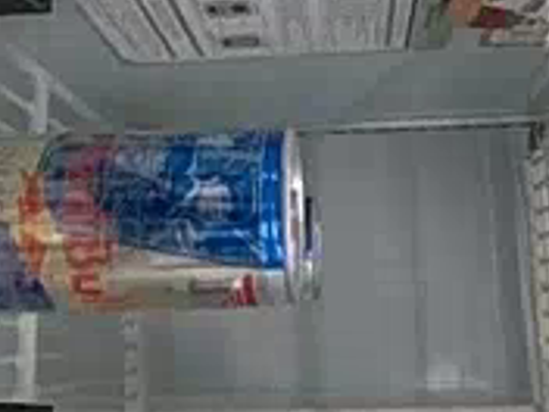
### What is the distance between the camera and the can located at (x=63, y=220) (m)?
0.183 m

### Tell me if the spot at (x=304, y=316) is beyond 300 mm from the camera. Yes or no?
yes

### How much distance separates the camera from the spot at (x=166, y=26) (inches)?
12.1 in

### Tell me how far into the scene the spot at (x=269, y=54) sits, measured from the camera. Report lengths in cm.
34.3 cm

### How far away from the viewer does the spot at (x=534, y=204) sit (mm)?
453 mm

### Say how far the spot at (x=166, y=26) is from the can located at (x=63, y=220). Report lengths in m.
0.152 m

